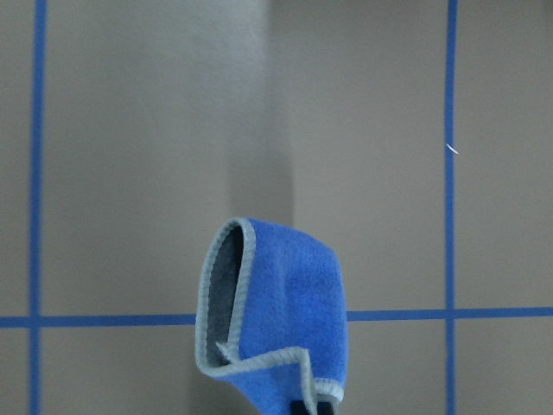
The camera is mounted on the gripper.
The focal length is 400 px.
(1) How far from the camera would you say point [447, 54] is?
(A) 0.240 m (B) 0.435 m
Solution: B
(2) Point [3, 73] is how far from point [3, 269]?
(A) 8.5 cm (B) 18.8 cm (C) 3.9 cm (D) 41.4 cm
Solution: B
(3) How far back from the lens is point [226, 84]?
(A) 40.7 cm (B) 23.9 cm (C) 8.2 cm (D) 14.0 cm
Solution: A
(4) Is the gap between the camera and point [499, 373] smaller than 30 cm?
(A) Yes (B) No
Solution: B
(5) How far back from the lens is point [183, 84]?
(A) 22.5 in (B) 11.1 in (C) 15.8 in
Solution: C
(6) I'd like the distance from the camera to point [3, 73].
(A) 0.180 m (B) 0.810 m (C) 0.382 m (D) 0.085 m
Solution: C
